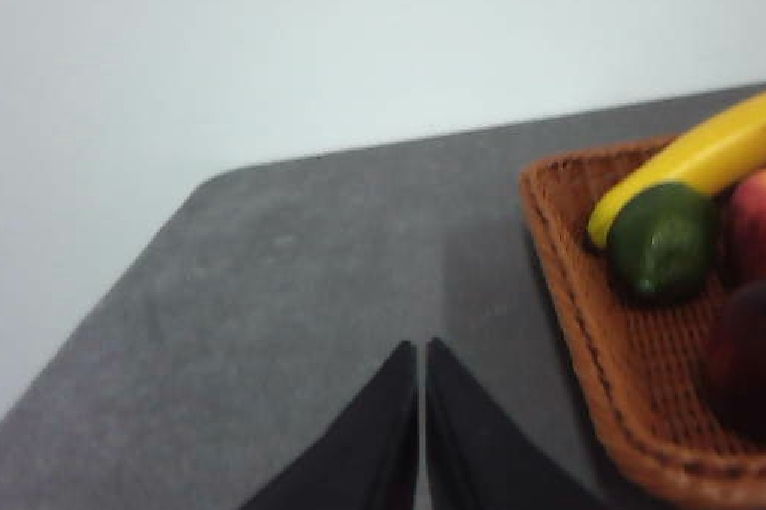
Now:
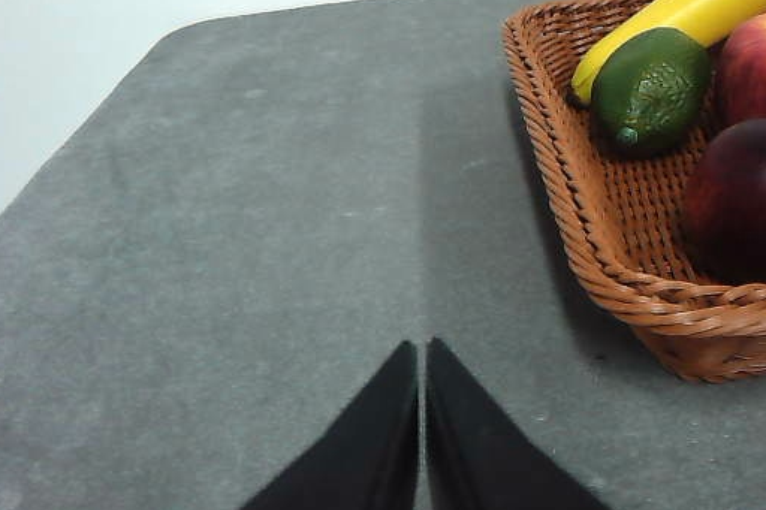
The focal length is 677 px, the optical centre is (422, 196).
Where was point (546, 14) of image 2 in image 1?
[559, 166]
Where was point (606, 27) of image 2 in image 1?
[617, 176]
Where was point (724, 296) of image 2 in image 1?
[748, 468]
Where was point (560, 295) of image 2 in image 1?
[589, 453]
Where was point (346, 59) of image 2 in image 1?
[371, 203]
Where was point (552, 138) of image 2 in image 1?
[571, 295]
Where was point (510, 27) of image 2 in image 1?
[526, 179]
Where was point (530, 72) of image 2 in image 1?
[546, 225]
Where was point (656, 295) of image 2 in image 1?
[680, 467]
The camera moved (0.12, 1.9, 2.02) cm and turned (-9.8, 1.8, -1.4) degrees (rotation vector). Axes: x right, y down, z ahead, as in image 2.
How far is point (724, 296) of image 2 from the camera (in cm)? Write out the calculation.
Same point in image 1: (748, 468)
Lens distortion: small
With the camera's turn undone = (748, 468) rotated by (9.8, -1.8, 1.4) degrees = (701, 345)
Shift in y = 345 - 296 = 49 px
Pixels from centre = 345 - 196 = 149 px
Depth = (focal length · move down - pixels from centre · move ahead) / shift = (677 · 1.9 - 149 · 2.02) / 49 = (1286.3 - 300.98) / 49 = 985.32 / 49 = 20.1 cm
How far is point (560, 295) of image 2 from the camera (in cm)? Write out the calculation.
Same point in image 1: (589, 453)
Lens distortion: small
With the camera's turn undone = (589, 453) rotated by (9.8, -1.8, 1.4) degrees = (555, 330)
Shift in y = 330 - 295 = 35 px
Pixels from centre = 330 - 196 = 134 px
Depth = (focal length · move down - pixels from centre · move ahead) / shift = (677 · 1.9 - 134 · 2.02) / 35 = (1286.3 - 270.68) / 35 = 1015.62 / 35 = 29.0 cm
